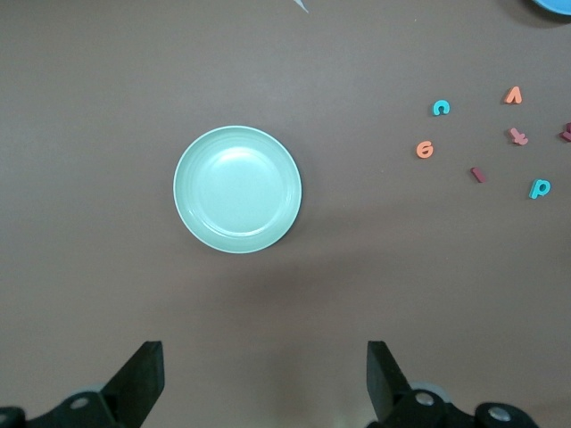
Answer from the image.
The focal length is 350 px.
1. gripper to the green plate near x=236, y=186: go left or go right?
Left.
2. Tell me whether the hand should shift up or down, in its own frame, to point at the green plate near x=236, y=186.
Up.
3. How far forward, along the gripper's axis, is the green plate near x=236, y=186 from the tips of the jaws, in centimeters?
39.3cm forward.
